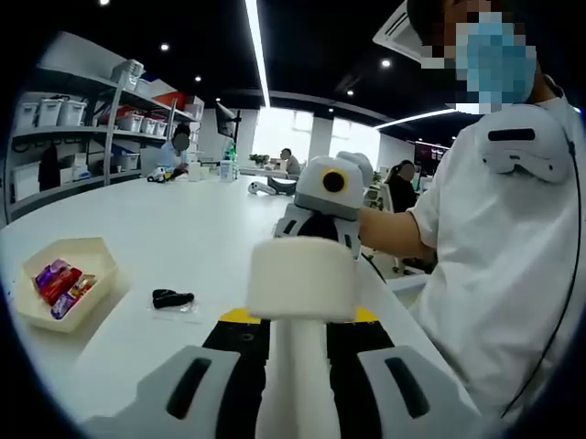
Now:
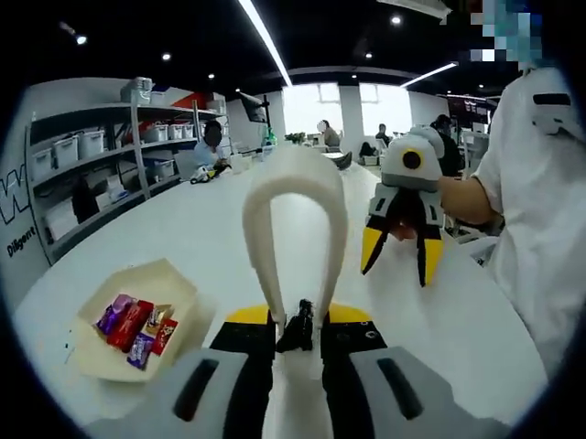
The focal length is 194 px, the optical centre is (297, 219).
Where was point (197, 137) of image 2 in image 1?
[166, 137]
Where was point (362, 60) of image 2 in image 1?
[342, 96]
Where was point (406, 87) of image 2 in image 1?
[379, 129]
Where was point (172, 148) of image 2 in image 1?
[141, 142]
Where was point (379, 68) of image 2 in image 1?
[357, 106]
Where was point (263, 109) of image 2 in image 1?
[233, 124]
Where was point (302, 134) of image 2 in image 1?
[266, 157]
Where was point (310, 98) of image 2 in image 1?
[284, 123]
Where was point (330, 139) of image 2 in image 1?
[290, 167]
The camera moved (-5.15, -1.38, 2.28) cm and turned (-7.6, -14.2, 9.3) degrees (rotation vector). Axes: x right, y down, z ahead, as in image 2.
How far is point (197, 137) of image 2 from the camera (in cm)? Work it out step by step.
Match in image 1: (166, 137)
Lens distortion: too large to triangulate
Depth by eye ≈ 291.7 cm
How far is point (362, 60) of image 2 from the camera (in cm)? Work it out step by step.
Match in image 1: (342, 96)
Lens distortion: too large to triangulate
Depth by eye ≈ 326.9 cm
